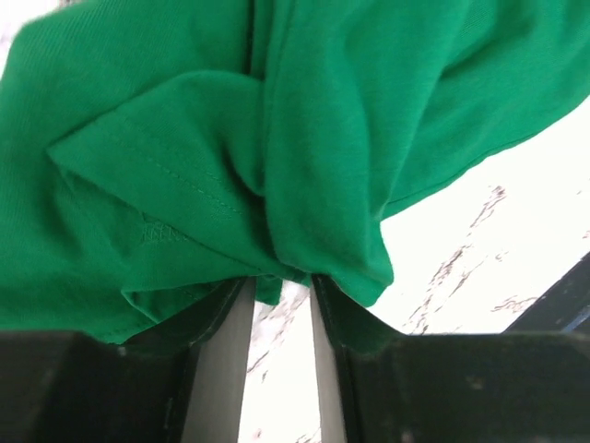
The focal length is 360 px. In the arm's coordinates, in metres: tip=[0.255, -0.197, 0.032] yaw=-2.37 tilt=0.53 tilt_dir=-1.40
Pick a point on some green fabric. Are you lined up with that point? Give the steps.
Green fabric: at (194, 143)
Where the gripper would land: (282, 271)
Gap right in the picture ≈ -0.029 m
Gap up in the picture ≈ 0.055 m
Picture right, in the arm's axes = (cos(yaw), sin(yaw)) = (cos(-2.37), sin(-2.37)) = (-0.717, -0.697)
Picture up, in the arm's axes = (-sin(yaw), cos(yaw)) = (0.697, -0.717)
Move = gap right × picture right + gap up × picture up = -0.029 × (-0.717, -0.697) + 0.055 × (0.697, -0.717) = (0.059, -0.019) m
New position = tip + move = (0.255, -0.197) + (0.059, -0.019) = (0.314, -0.216) m
Distance to move = √(0.059² + (-0.019)²) = 0.062 m
Lined up (within 0.02 m)? 0.062 ≥ 0.02, so no
